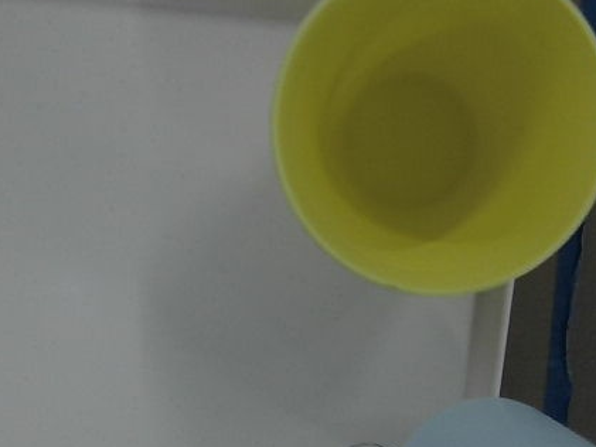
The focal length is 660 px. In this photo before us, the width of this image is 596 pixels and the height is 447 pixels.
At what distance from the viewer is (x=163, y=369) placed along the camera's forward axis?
24.2 cm

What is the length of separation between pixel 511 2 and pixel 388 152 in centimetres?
8.0

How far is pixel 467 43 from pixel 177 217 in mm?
115

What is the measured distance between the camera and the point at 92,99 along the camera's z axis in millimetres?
235

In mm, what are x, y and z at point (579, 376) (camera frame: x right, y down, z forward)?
(103, 56, 233)

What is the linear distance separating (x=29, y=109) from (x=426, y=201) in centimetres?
14.1

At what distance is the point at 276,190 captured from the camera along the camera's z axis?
233 mm

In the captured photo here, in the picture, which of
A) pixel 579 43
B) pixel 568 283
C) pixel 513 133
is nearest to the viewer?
pixel 579 43

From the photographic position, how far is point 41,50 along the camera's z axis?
235 millimetres

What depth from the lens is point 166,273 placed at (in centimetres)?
23.9

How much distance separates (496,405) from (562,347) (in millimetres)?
71

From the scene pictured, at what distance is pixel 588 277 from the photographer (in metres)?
0.230

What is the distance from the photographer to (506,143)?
198mm

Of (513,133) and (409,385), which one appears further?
(409,385)

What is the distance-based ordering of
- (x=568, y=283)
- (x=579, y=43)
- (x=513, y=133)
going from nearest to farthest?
(x=579, y=43) < (x=513, y=133) < (x=568, y=283)

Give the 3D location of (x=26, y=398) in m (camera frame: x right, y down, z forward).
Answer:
(-0.098, 0.064, 0.246)

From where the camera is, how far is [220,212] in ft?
0.772

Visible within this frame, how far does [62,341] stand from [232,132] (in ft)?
0.319

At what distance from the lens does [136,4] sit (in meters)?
0.230

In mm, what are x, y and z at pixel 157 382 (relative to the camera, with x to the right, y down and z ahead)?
(-51, 58, 242)

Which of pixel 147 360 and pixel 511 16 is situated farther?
pixel 147 360

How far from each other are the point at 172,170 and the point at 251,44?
2.02 inches

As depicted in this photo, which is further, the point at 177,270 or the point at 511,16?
the point at 177,270
